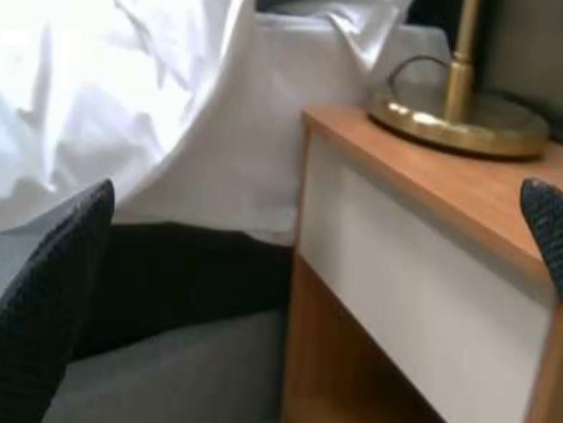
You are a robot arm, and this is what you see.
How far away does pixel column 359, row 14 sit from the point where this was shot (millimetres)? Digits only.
645
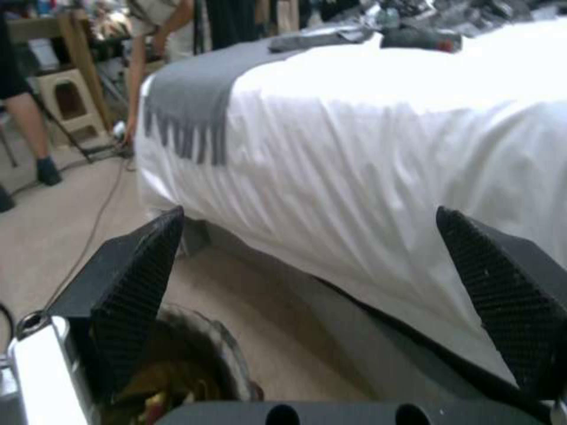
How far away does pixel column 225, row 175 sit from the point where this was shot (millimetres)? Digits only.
687
